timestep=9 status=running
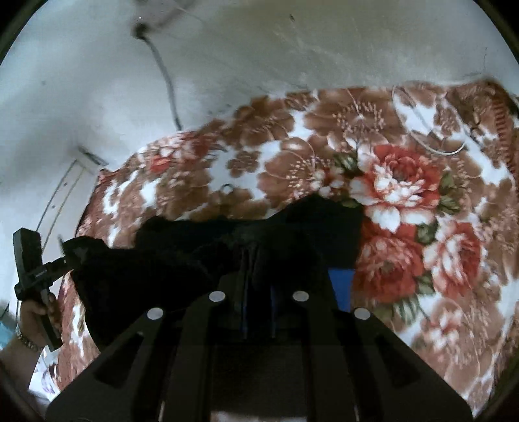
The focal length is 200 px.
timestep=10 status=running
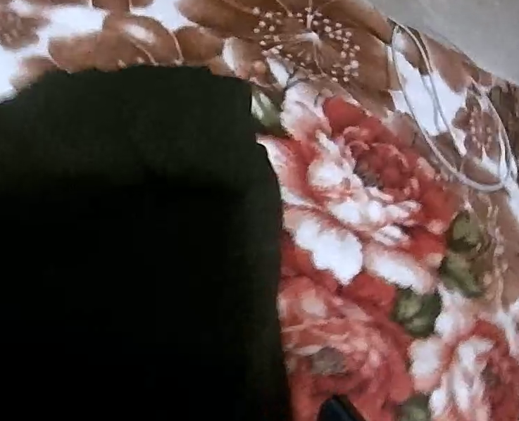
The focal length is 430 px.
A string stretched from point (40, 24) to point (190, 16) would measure 13.2 cm.
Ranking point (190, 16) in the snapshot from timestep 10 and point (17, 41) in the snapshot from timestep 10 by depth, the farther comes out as point (190, 16) in the snapshot from timestep 10.
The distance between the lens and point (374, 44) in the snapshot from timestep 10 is 40.6 cm.
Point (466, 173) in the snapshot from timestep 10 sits 40.3 cm from the camera.
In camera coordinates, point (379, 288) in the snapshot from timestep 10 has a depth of 28.6 cm.
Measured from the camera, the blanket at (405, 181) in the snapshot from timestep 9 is 28.2 cm away.
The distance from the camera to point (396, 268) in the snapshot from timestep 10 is 30.5 cm.
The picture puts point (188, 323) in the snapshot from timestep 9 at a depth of 6.3 cm.
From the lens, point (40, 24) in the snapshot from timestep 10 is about 31.8 cm away.
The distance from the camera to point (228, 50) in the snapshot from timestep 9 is 36.1 cm.
